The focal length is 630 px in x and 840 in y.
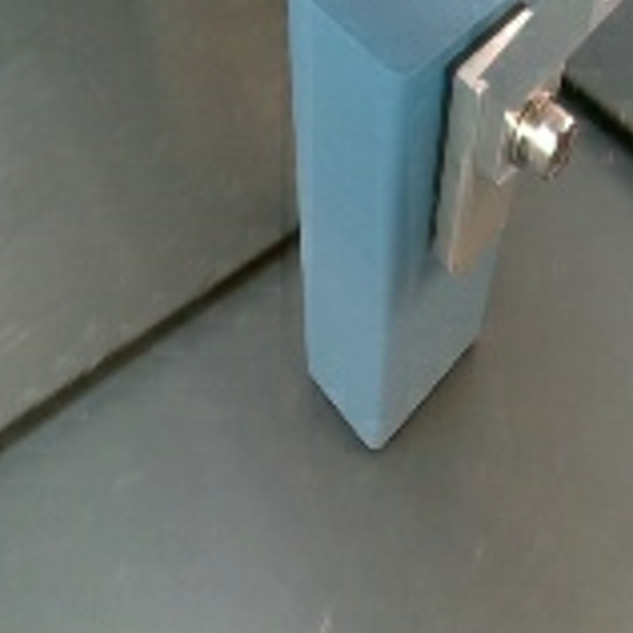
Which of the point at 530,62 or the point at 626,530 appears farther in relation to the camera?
the point at 626,530

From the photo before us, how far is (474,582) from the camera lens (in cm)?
16.6

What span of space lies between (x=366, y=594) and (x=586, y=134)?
0.546 feet

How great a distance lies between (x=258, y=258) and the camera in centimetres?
21.8

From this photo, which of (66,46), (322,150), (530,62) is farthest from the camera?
(66,46)

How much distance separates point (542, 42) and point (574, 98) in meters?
0.163

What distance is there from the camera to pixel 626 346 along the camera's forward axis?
19.7cm

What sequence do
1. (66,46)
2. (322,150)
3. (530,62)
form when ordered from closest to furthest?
(530,62) < (322,150) < (66,46)

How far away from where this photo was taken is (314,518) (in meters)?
0.178

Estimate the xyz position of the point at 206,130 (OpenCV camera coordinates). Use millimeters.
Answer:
(-35, -45, 206)

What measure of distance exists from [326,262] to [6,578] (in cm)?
10.8

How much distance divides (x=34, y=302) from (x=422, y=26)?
13.1 cm

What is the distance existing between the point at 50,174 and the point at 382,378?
0.353ft

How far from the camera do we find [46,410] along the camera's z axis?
19.7 centimetres

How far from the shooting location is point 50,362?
19.3cm

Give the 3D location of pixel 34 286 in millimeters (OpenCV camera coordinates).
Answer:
(-82, -7, 190)

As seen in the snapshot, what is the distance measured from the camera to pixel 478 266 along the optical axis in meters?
0.182

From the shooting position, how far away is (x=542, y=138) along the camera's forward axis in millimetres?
113

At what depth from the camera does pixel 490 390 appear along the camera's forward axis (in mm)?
193

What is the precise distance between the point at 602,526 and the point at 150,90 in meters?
0.166

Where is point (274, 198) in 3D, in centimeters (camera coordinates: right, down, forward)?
(-1.4, -3.0, 21.6)

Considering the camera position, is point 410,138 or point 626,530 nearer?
point 410,138

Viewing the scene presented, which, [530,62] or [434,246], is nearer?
[530,62]
